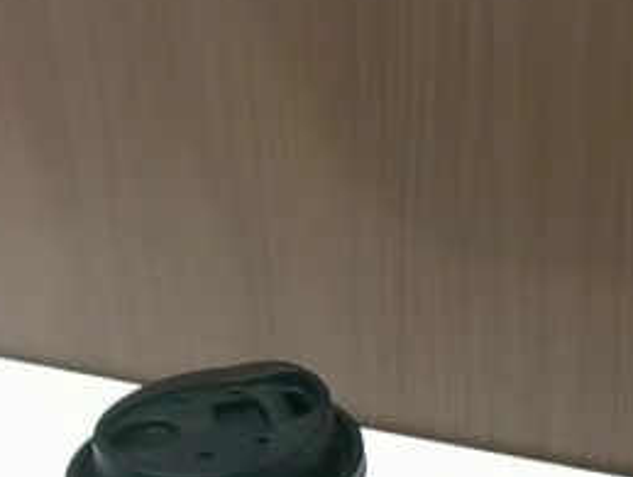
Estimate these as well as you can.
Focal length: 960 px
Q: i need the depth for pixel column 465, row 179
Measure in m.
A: Pixel column 465, row 179 sits about 0.436m away.
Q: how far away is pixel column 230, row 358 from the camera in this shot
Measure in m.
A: 0.538m, roughly.
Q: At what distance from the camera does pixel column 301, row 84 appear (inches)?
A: About 18.2in from the camera.
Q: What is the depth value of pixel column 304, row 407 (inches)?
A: Depth: 12.3in.
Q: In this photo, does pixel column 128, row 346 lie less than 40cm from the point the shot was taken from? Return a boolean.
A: false
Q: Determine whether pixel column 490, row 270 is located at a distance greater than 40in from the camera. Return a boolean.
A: false
